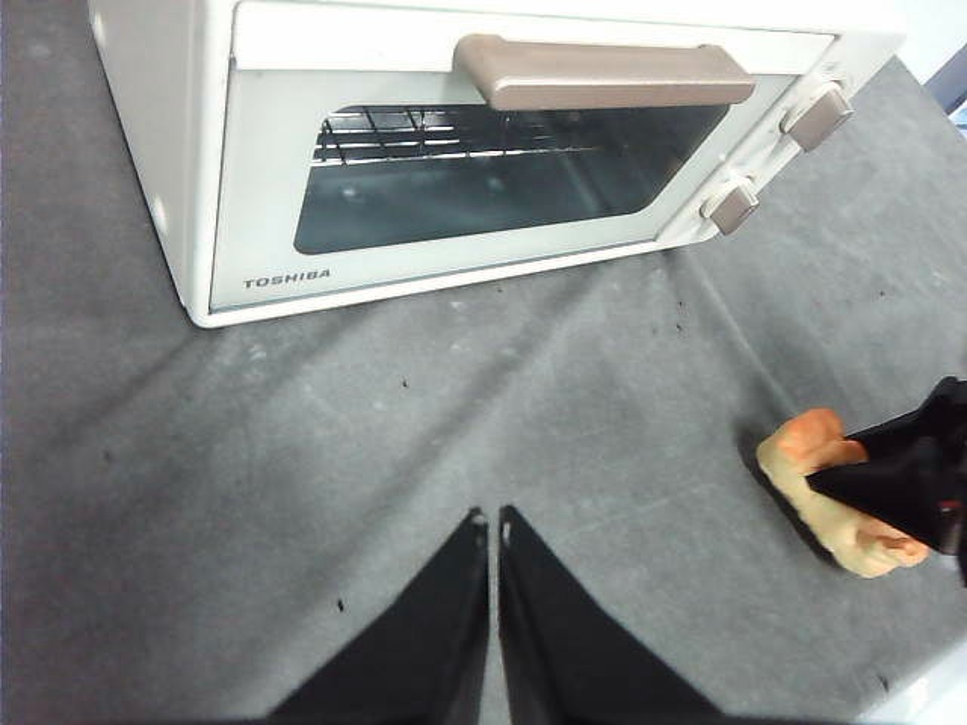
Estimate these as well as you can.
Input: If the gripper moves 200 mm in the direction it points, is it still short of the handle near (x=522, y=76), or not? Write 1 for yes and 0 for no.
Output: 0
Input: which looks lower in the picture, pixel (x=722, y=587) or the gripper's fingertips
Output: pixel (x=722, y=587)
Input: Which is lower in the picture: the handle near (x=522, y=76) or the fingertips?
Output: the fingertips
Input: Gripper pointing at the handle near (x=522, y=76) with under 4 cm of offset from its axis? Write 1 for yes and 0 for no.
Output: 0
